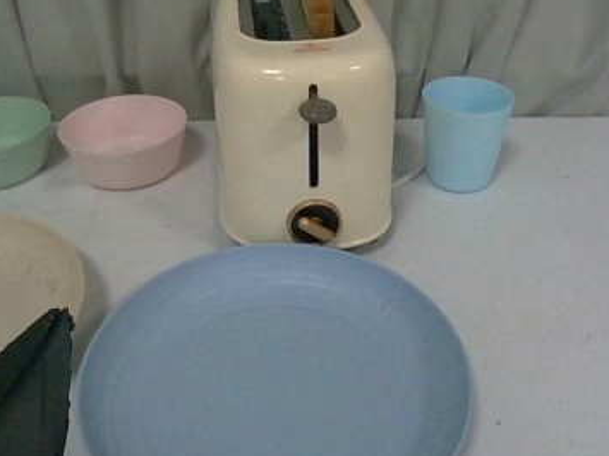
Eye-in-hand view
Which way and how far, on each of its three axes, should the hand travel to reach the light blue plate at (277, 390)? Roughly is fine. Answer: Left 3mm; down 256mm; forward 210mm.
